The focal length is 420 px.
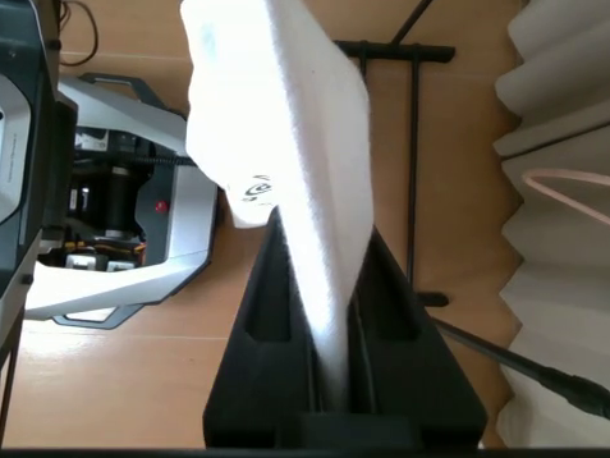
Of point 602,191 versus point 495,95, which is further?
point 495,95

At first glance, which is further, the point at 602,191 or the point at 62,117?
the point at 602,191

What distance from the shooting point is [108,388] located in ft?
3.829

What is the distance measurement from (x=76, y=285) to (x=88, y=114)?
39.4 centimetres

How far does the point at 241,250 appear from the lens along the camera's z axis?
120.5 cm

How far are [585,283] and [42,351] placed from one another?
145.4 cm

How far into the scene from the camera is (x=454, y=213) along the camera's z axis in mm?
1232

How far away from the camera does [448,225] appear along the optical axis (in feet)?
4.038

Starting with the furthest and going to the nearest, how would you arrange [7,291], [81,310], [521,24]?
[521,24], [81,310], [7,291]

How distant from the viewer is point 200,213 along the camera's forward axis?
0.999 meters

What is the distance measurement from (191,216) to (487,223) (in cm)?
86.0

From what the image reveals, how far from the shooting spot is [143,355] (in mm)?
1179

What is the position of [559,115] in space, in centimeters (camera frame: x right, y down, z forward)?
(65.0, -29.0, 106.8)

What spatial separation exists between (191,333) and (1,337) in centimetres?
90.4

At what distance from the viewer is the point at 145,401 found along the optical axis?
46.61 inches

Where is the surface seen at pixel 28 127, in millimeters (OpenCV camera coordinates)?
(-246, -91, 350)

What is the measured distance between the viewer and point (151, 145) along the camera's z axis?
992mm

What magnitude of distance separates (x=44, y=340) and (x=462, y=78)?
1.438 meters

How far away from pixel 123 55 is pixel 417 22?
33.99 inches

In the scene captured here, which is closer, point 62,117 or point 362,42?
point 62,117

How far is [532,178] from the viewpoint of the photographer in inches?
45.53

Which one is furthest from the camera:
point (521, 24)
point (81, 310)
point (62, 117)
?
point (521, 24)

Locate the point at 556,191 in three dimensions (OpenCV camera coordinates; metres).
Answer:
(0.651, -0.098, 1.083)
